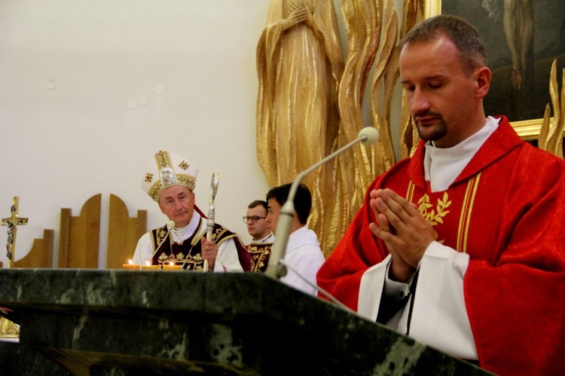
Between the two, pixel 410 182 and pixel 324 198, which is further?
pixel 324 198

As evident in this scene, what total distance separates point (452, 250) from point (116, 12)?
20.2 ft

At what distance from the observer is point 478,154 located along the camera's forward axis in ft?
8.05

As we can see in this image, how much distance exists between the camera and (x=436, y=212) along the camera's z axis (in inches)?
97.4

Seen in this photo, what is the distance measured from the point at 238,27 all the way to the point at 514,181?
5.30 meters

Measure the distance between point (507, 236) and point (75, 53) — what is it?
6200 millimetres

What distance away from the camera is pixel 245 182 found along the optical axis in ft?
23.2

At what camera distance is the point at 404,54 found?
241 cm

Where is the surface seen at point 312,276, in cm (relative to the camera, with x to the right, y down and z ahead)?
(18, 55, 468)

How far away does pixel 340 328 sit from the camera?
1.26m

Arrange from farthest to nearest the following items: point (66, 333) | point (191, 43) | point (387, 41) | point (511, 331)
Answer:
point (191, 43) > point (387, 41) > point (511, 331) > point (66, 333)

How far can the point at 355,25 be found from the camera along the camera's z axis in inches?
242

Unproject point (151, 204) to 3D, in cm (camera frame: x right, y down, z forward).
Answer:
(-125, 16, 730)

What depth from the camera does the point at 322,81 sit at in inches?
249

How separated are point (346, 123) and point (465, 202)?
12.2ft

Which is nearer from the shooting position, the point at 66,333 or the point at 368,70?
the point at 66,333

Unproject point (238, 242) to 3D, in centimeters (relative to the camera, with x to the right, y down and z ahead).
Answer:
(-33, 40, 564)

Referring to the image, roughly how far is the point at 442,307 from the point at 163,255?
3828mm

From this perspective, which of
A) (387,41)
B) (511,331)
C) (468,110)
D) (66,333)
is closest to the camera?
(66,333)

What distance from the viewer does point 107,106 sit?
7.49 meters

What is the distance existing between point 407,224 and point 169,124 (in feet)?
17.8

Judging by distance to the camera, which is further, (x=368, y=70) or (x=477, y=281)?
(x=368, y=70)

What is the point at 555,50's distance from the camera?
5.13 metres
